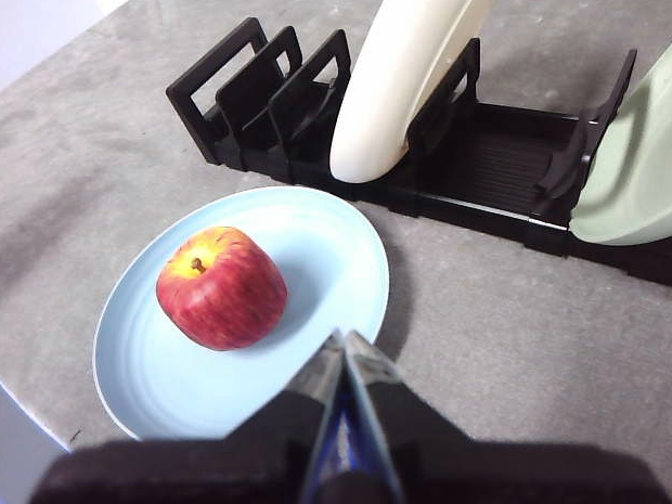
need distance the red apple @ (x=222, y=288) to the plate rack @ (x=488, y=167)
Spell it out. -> Two hundred sixteen millimetres
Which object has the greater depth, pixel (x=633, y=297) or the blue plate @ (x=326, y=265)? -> The blue plate @ (x=326, y=265)
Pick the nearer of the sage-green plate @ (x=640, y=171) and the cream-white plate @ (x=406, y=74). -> The cream-white plate
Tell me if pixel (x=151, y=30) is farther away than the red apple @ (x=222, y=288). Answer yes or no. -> Yes
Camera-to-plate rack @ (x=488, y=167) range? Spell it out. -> Three hundred sixty millimetres
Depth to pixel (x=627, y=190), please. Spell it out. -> Two hundred ninety-seven millimetres
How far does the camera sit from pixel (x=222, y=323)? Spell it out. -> Two hundred sixty-seven millimetres
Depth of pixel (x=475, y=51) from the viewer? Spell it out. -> Three hundred forty-six millimetres
